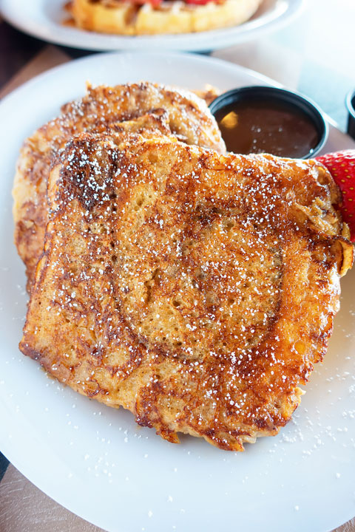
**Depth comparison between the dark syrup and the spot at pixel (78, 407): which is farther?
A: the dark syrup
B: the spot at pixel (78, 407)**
A

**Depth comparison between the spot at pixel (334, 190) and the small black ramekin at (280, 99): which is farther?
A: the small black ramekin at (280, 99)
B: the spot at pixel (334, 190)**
A

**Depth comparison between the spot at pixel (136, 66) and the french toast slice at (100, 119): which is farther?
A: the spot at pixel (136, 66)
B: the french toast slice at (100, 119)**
A

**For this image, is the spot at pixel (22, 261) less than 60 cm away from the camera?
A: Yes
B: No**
A

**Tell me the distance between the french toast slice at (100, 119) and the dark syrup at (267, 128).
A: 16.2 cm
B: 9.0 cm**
B

